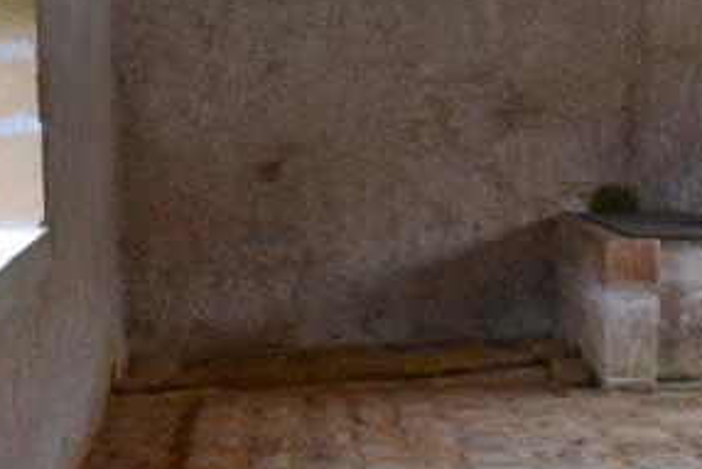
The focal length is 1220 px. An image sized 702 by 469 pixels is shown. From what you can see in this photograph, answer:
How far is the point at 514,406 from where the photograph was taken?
5.23 m

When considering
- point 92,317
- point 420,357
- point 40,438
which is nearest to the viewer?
point 40,438

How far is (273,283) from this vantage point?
629 centimetres

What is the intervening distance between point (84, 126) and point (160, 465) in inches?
54.8

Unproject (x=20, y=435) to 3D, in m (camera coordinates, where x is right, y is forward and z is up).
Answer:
(-0.88, 3.42, -0.55)

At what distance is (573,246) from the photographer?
19.5 feet

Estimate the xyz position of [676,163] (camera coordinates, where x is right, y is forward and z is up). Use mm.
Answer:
(1726, 6373, 384)

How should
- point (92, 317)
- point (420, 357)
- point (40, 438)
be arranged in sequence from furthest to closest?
point (420, 357) → point (92, 317) → point (40, 438)

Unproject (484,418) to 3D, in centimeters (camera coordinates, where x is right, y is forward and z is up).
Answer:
(56, 503, -77)

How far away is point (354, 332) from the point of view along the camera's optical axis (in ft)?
20.8

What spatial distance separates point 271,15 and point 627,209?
2067mm

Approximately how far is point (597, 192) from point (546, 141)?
39 cm

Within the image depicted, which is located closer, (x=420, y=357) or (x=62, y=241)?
(x=62, y=241)

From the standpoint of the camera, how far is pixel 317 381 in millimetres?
5829

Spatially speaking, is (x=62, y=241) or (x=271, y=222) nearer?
(x=62, y=241)

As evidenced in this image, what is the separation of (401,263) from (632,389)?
146cm

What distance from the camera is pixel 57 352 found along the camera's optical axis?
4.15 metres

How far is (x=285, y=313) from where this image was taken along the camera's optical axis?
6.32 meters

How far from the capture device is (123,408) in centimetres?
536

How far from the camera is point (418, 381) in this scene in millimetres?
5776

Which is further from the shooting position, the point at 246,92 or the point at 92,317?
the point at 246,92

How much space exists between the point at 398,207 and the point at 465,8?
3.46 ft

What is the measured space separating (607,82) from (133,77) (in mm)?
2364
